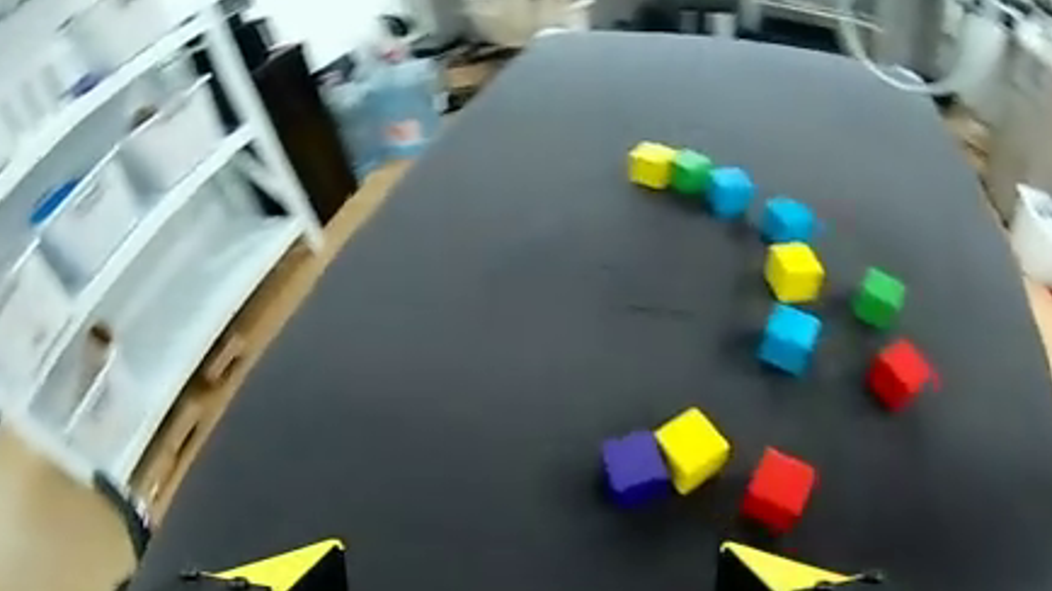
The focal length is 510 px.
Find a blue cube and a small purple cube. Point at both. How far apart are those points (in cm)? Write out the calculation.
Blue cube: at (789, 340), depth ≈ 29.6 cm
Small purple cube: at (633, 461), depth ≈ 26.7 cm
Offset in the image plane ≈ 12.8 cm
Depth offset = 29.6 - 26.7 = 2.9 cm
Total distance = sqrt(offset in the image plane^2 + depth offset^2) = sqrt(12.8^2 + 2.9^2) = 13.1 cm
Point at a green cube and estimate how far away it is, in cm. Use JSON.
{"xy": [881, 299], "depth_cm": 30.2}
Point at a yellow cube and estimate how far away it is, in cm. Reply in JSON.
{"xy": [692, 444], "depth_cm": 26.7}
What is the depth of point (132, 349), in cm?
139.6
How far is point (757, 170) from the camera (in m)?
0.457
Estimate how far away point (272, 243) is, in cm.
159.5
